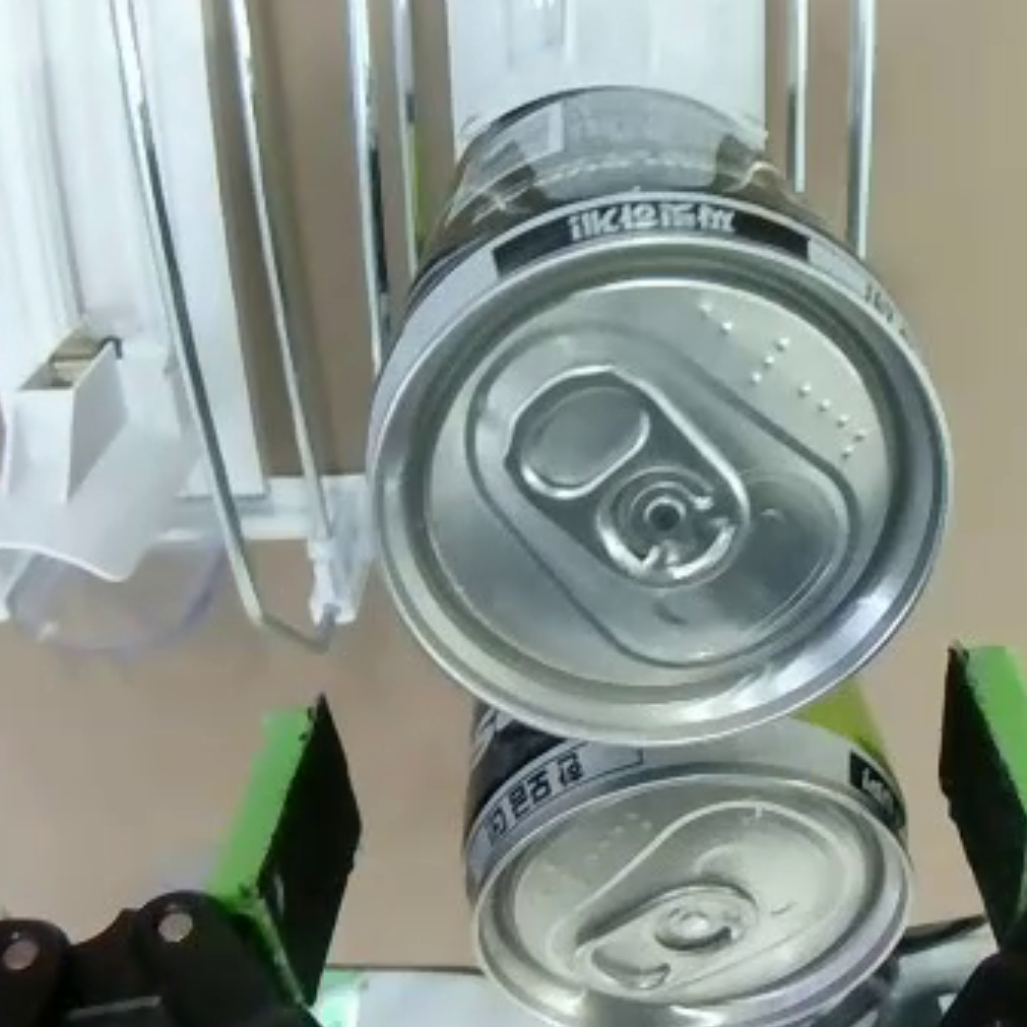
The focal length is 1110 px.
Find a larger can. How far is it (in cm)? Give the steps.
Location: (662, 446)
Endpoints: (401, 331), (939, 536)
Size in pixels = sqrt((939 - 401)^2 + (536 - 331)^2) = 576 px
Physical size: about 5.4 cm
Depth = focal length * physical size / size in pixels = 1110 * 5.4 / 576 = 10.4 cm
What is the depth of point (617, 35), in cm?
21.9
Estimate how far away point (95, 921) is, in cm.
32.7
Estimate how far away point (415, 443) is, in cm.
10.0
